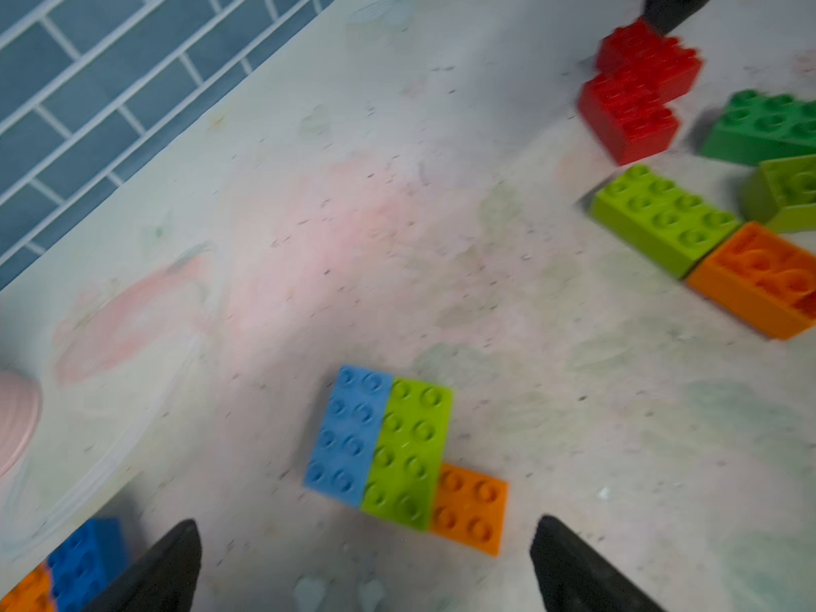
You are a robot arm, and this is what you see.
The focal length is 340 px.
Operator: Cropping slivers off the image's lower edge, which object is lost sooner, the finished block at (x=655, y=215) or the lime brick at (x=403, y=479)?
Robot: the lime brick
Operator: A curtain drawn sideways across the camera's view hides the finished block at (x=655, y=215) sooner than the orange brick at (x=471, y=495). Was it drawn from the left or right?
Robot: right
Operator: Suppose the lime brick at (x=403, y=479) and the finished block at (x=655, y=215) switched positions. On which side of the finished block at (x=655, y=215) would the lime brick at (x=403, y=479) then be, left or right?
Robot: right
